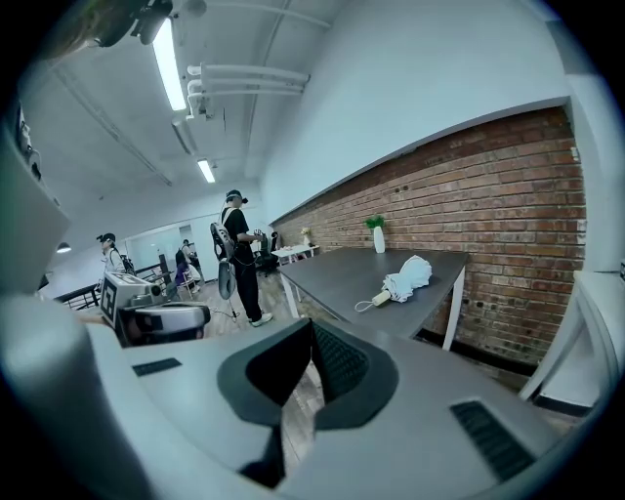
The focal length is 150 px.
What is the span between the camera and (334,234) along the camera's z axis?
5.971ft

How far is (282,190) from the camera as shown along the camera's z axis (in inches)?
107.48

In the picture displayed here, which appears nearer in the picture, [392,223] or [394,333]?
[394,333]

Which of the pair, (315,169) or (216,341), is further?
(315,169)

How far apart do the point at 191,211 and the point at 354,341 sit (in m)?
5.291

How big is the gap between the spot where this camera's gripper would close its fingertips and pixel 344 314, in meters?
0.412

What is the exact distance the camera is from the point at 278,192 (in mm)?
2976

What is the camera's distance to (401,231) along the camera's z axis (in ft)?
3.314

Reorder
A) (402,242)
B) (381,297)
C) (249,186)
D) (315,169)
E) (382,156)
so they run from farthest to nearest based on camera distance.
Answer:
(249,186) → (315,169) → (402,242) → (382,156) → (381,297)

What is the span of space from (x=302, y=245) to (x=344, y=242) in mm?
996

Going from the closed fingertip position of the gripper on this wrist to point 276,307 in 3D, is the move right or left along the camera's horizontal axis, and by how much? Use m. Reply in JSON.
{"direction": "left", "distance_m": 0.542}

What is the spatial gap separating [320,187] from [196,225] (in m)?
4.187

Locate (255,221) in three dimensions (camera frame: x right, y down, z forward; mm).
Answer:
(-1861, -791, 4570)

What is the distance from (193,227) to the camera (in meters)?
3.719

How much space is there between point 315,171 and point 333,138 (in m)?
0.460

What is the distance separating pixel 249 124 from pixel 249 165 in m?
1.715

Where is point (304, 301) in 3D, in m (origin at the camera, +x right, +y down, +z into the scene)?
(-0.128, 0.869, 2.192)

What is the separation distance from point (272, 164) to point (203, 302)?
341.4 centimetres

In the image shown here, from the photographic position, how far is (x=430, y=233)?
81.7 cm

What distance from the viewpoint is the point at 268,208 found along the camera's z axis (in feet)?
13.359

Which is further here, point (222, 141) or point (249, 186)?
point (249, 186)

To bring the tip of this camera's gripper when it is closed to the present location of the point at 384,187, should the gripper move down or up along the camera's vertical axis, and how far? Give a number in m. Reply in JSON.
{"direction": "up", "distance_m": 0.516}

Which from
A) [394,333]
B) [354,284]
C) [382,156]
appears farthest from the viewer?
[382,156]

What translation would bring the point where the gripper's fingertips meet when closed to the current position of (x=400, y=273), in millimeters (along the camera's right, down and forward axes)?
(349, 57, 406)

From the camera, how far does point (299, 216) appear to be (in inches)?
105.07

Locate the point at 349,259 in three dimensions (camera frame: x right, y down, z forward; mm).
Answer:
(286, 108, 1122)

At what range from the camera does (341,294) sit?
606 mm
